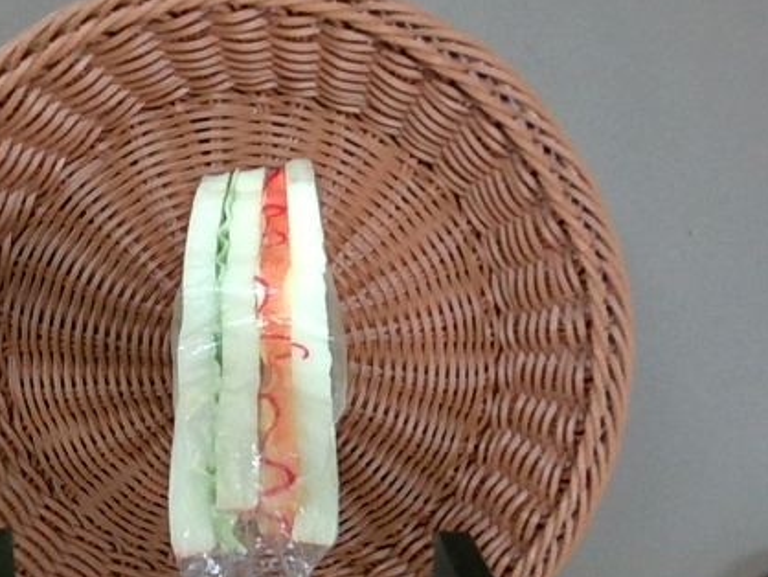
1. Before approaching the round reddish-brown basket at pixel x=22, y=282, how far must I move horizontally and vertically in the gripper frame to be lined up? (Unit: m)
0.099 m left / 0.042 m up.
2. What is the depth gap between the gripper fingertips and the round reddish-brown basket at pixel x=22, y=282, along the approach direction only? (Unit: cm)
15.4 cm.
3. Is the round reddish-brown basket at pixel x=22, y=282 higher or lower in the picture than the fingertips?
Higher.
